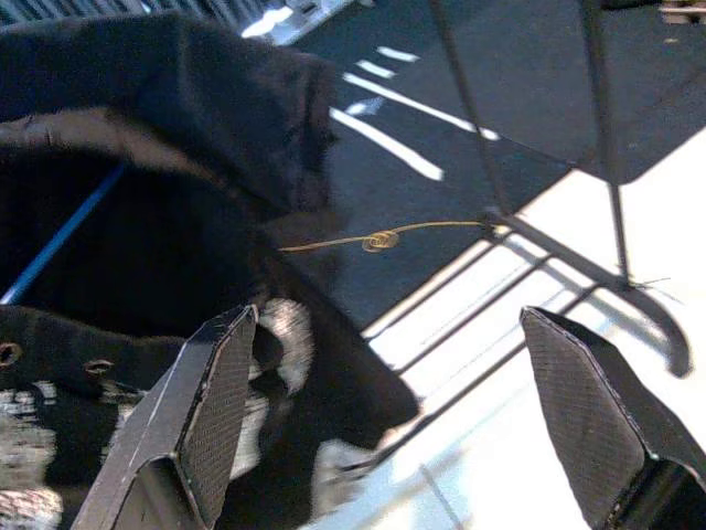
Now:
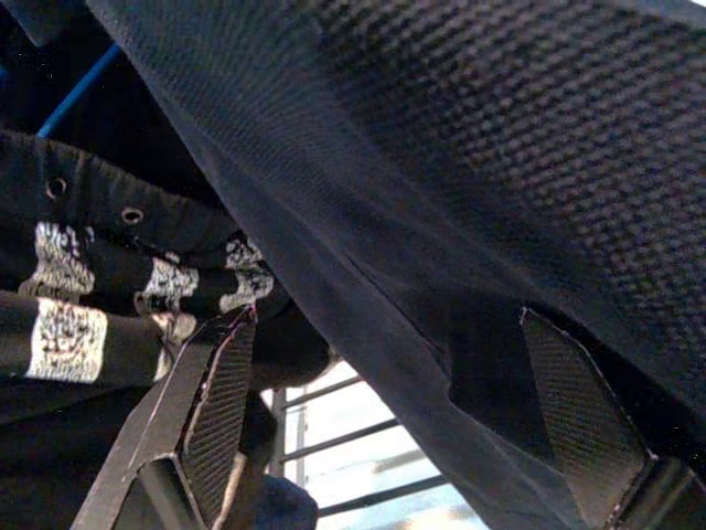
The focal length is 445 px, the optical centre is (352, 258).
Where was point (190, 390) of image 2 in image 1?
on the gripper
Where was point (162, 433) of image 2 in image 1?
on the gripper
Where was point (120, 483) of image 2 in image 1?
on the gripper
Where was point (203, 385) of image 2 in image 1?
on the gripper
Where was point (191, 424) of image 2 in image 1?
on the gripper
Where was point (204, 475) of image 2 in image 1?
on the gripper
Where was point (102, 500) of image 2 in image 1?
on the gripper
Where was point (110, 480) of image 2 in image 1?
on the gripper
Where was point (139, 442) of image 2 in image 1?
on the gripper
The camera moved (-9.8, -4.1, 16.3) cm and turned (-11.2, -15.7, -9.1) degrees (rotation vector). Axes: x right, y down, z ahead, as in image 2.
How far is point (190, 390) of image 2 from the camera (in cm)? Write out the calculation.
In image 1: it moves with the camera, so can't triangulate
Depth ≈ 7.7 cm
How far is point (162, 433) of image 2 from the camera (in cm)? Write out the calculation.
In image 1: it moves with the camera, so can't triangulate
Depth ≈ 7.0 cm
